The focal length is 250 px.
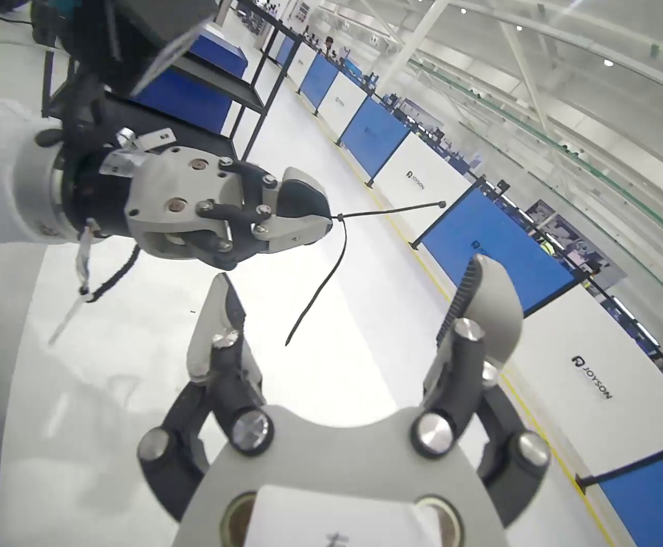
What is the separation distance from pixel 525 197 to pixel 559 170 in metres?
0.759

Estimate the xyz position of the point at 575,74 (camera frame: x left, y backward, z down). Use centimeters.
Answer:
(-461.3, -395.6, -376.7)

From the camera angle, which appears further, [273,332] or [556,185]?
[556,185]

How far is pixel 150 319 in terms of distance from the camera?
400 mm

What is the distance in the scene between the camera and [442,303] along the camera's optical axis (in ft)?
9.524

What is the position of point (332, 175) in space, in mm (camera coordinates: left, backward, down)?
(-71, -3440, -1380)

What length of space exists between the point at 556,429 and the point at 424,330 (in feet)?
4.880

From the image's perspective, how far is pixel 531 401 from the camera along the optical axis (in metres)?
2.271

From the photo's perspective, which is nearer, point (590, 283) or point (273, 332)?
point (273, 332)

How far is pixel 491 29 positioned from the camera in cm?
425.7

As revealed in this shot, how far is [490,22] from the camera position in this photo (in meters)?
4.231

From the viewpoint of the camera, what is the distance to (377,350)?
68.39 inches

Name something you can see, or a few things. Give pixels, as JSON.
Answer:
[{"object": "zip tie", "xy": [388, 210]}, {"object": "white label", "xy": [332, 521]}]

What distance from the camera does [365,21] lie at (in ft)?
16.778

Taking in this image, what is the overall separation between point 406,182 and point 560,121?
155.60 inches

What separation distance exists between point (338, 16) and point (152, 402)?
25.253 feet

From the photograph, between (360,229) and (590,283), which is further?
(360,229)

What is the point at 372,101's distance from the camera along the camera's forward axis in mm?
4066
